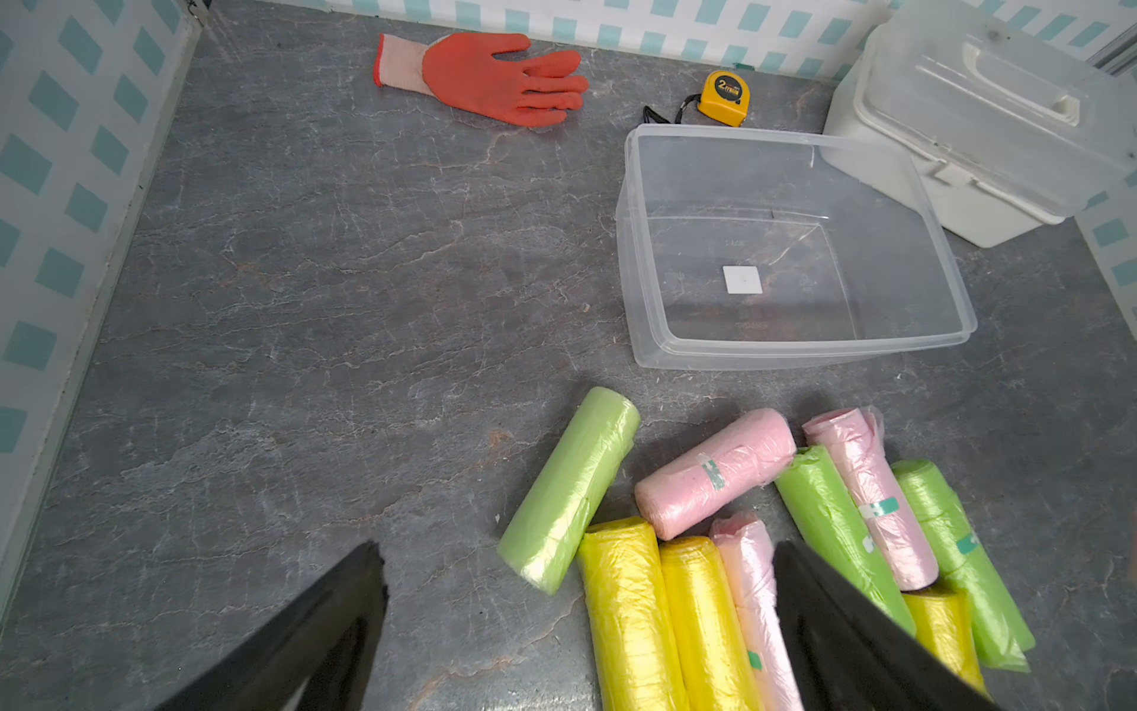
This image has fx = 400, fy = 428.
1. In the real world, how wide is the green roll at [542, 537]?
1.9 inches.
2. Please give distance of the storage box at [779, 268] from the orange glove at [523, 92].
13.3 inches.
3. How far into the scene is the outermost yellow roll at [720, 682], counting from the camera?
10.6 inches.
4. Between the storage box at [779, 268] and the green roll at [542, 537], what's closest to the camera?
The green roll.
